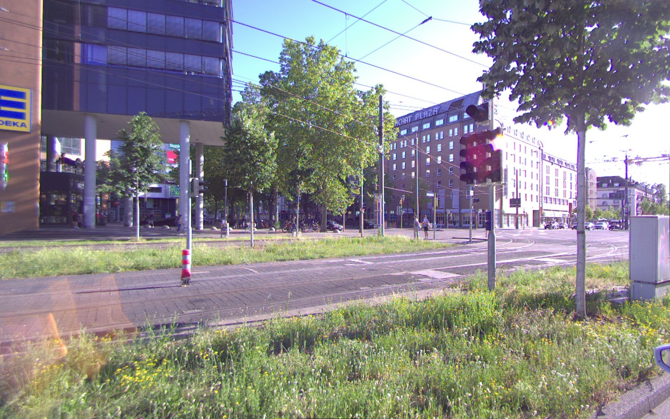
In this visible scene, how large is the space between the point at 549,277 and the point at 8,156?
3326 cm

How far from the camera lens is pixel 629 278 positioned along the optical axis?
19.2 feet

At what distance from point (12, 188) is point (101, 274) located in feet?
74.4

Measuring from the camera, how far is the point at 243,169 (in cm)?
1573

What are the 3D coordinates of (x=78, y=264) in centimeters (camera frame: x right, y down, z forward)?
(-793, 153, 1051)

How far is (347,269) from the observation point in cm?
1037

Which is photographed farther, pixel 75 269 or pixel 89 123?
pixel 89 123

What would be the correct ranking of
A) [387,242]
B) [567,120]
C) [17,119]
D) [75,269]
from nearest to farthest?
[567,120] < [75,269] < [387,242] < [17,119]

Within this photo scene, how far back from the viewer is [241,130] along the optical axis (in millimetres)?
16121

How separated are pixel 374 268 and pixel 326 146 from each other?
25.7m

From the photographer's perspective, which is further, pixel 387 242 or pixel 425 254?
pixel 387 242

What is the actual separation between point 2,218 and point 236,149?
21.5 meters

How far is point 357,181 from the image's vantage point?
42.1 metres

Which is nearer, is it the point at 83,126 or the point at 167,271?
the point at 167,271

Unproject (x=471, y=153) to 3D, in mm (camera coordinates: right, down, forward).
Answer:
(2979, -1255, 7623)

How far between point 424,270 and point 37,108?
30.5 m

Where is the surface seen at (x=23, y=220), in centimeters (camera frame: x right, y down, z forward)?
(-2277, 58, 2488)

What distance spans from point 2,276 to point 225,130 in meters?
9.09

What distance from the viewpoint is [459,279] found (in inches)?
345

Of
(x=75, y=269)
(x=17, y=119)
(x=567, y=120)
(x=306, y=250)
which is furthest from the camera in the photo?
(x=17, y=119)

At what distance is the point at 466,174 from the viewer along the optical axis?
25.0ft

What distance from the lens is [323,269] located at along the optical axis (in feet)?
34.1

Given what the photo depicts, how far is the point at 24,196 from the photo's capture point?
2490cm
